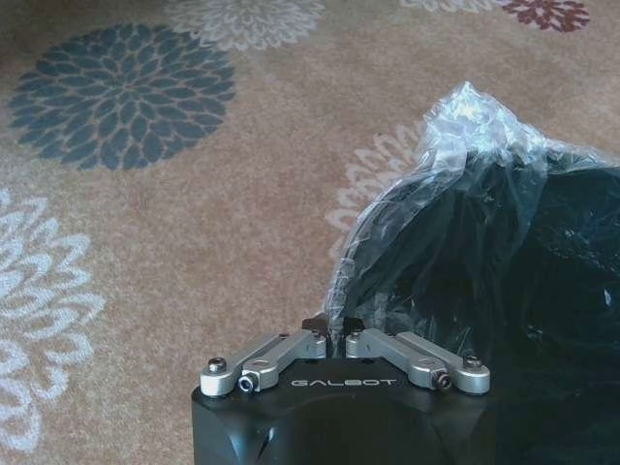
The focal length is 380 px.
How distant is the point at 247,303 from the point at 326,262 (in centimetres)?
12.1

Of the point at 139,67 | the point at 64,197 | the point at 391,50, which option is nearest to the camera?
the point at 64,197

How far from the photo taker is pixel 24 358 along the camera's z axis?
0.442 metres

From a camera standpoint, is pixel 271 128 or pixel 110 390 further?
pixel 271 128

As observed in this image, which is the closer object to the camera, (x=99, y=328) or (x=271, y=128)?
(x=99, y=328)

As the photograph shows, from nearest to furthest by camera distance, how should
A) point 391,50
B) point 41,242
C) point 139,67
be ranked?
point 41,242
point 139,67
point 391,50

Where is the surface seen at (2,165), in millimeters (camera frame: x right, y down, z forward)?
(-469, -111, 573)

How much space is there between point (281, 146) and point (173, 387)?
0.388 meters

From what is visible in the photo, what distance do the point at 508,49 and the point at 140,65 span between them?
0.736 m

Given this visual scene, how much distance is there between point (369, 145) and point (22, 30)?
70.1cm

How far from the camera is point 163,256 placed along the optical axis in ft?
1.695

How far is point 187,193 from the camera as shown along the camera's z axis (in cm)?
56.9

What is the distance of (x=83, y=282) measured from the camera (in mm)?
491

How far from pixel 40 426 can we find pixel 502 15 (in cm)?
110.3

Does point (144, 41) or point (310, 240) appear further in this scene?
point (144, 41)

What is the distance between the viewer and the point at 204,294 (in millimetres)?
494

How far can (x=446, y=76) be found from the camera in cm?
73.7

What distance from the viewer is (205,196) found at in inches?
22.36

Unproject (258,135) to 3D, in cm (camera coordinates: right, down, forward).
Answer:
(-8.9, -17.2, 63.4)

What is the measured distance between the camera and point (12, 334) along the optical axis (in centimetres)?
45.4

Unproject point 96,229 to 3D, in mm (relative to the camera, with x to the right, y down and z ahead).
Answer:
(-301, -13, 530)

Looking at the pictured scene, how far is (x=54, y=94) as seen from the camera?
65.1 centimetres

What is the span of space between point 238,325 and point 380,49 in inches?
24.14
